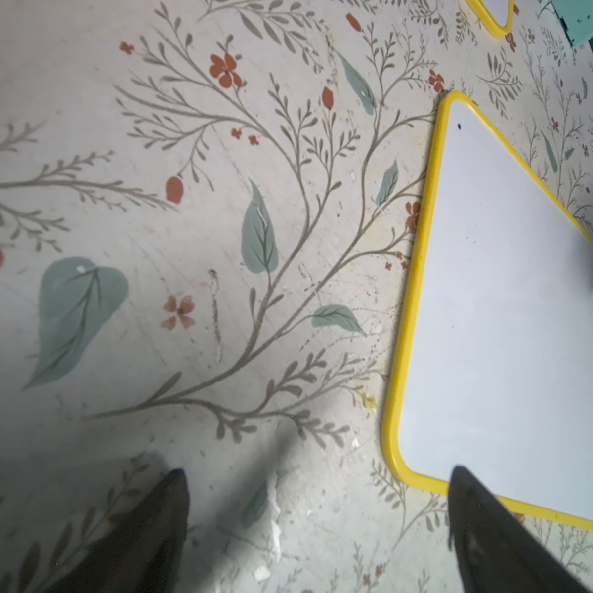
| depth to the whiteboard at (515, 392) | 7.9 inches. |
| tip-to-floral table cover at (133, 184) offset | Left 2.2 inches, then up 2.8 inches, then forward 1.7 inches. |
| lateral correction for the whiteboard at (515, 392) | Right. |
